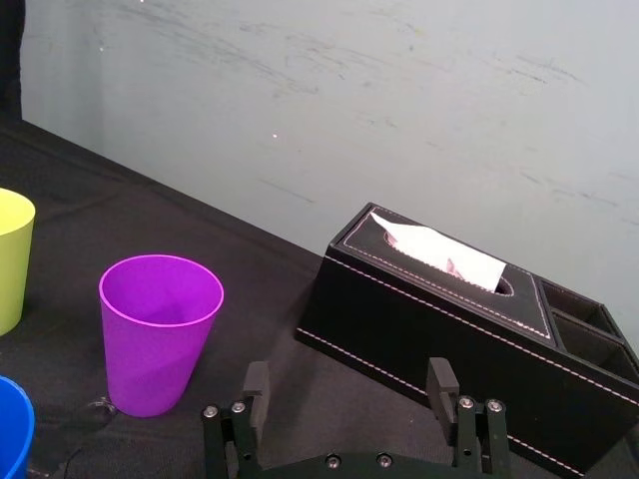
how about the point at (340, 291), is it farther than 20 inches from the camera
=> no
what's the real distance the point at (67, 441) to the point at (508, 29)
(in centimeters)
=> approx. 65.4 centimeters
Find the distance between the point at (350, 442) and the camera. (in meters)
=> approx. 0.262 meters
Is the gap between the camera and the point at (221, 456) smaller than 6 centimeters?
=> no
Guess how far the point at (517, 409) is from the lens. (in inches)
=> approx. 11.3 inches
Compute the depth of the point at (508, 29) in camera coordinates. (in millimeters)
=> approx. 539 millimeters
